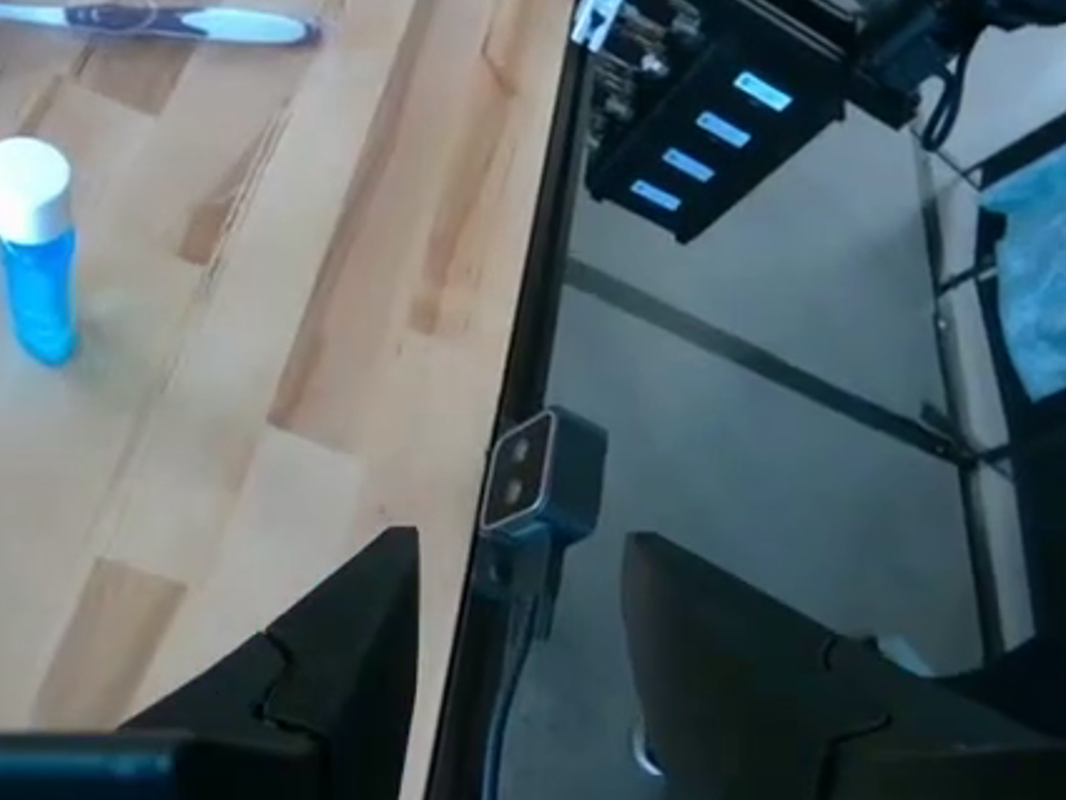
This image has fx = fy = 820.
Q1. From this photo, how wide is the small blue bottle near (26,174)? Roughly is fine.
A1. 20 mm

